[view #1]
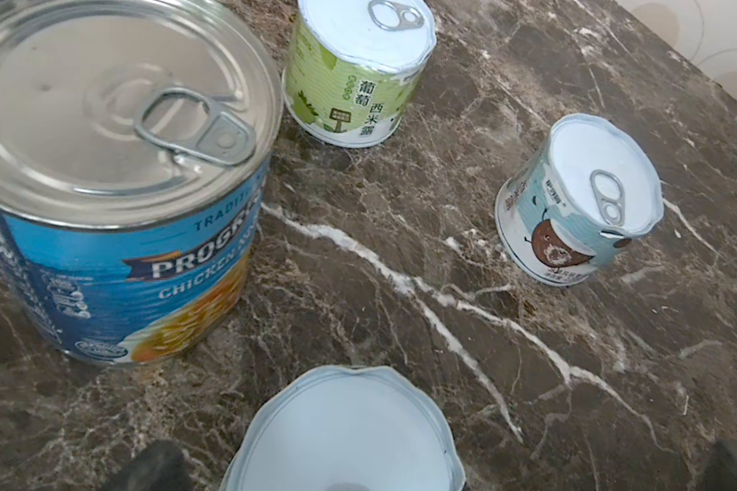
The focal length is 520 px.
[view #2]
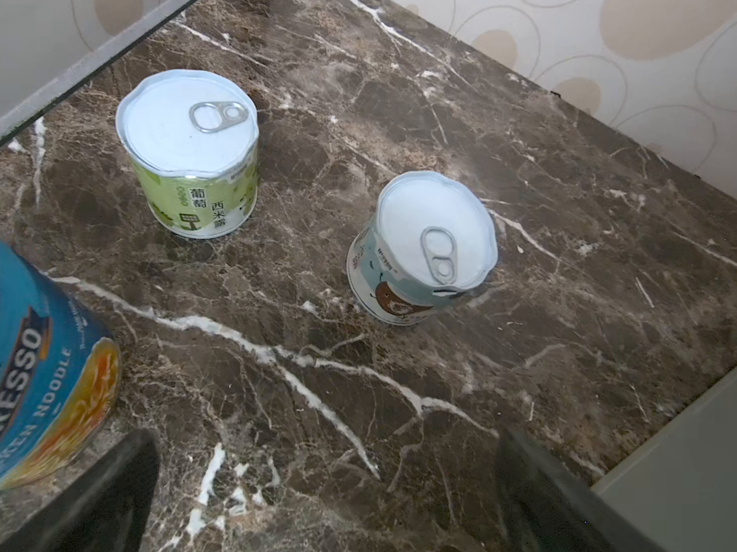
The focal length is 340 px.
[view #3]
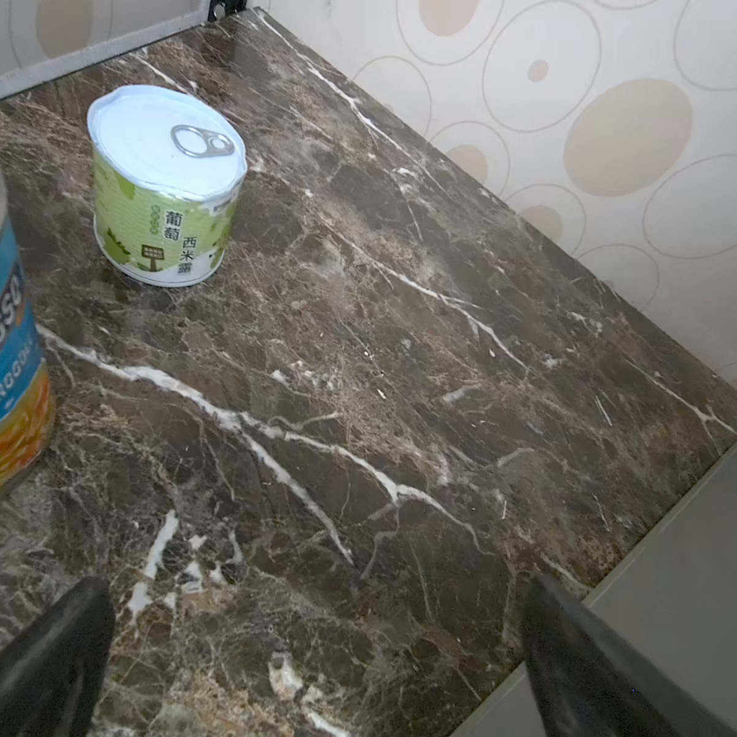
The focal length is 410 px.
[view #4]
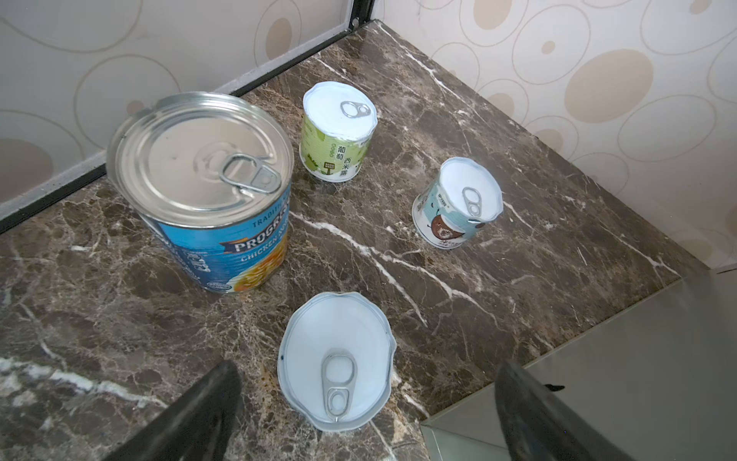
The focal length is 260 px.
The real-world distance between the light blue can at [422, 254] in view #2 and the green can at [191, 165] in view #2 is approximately 13.3cm.
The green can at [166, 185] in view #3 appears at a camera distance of 18.9cm.
